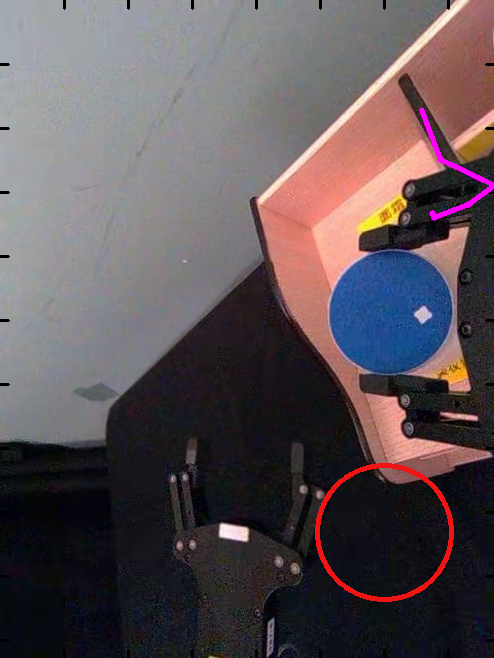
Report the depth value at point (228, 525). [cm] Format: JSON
{"value_cm": 24.7}

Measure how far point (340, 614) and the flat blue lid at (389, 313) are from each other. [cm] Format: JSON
{"value_cm": 29.1}

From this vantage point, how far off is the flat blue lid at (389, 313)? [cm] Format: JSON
{"value_cm": 15.5}

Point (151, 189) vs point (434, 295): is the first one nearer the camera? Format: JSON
{"value": false}

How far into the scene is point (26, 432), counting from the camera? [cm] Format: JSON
{"value_cm": 74.6}

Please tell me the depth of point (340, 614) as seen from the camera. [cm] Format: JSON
{"value_cm": 32.4}

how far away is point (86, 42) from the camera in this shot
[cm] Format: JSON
{"value_cm": 24.9}

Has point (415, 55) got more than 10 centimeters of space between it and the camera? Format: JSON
{"value": true}

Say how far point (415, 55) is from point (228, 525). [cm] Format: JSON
{"value_cm": 27.5}

